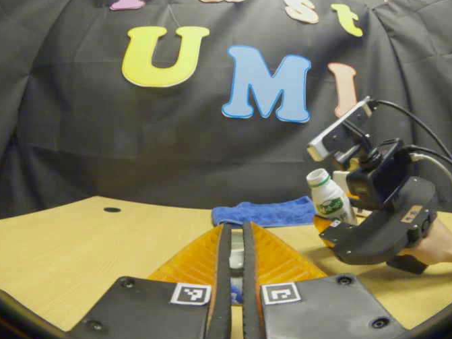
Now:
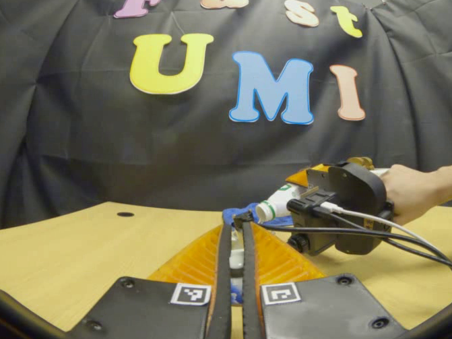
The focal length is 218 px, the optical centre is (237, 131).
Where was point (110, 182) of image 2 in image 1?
[98, 176]
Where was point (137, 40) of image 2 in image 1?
[131, 32]
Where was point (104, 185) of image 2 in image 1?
[92, 178]
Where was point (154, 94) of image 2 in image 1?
[146, 87]
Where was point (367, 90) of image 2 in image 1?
[365, 90]
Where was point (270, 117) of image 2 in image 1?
[264, 114]
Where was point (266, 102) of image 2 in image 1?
[261, 98]
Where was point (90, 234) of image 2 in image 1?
[75, 229]
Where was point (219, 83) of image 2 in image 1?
[214, 77]
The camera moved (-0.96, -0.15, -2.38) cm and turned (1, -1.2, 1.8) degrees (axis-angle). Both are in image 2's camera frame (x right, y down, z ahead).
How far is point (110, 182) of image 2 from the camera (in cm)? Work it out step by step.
Same point in image 1: (98, 176)
Lens distortion: too large to triangulate
Depth by eye ≈ 70.1 cm
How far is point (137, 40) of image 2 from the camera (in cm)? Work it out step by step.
Same point in image 1: (131, 32)
Lens distortion: too large to triangulate
Depth by eye ≈ 79.2 cm
